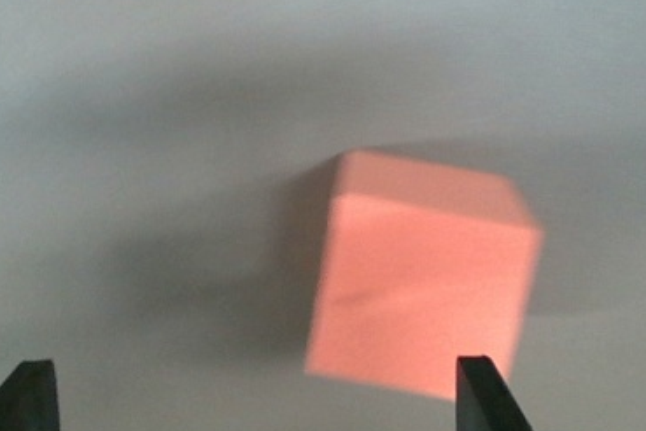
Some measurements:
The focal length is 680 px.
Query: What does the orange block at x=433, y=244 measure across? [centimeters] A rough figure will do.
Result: Around 6 centimeters
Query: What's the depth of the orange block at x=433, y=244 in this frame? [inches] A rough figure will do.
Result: Around 8 inches
